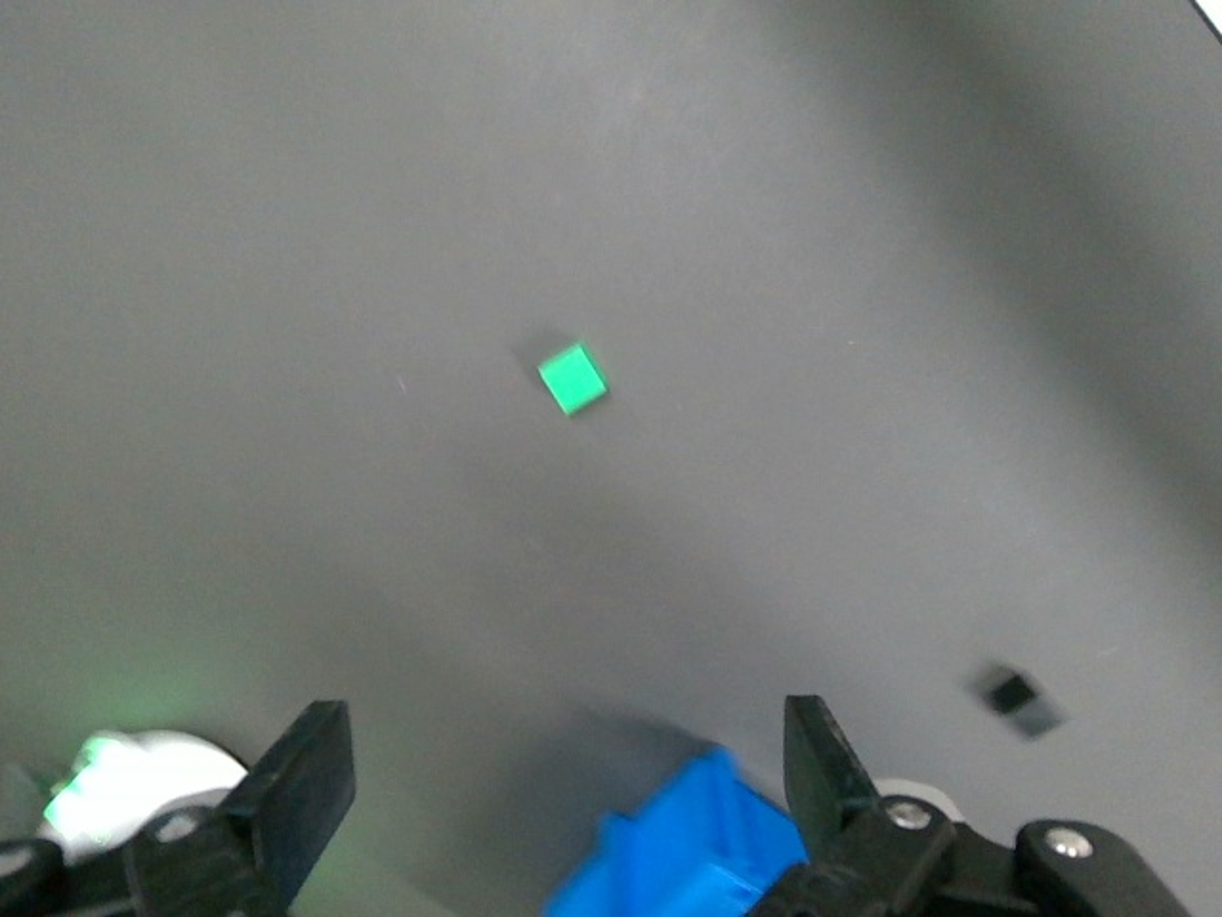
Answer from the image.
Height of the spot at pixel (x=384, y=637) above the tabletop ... 0.0 inches
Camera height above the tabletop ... 21.9 inches
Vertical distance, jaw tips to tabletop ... 16.4 inches
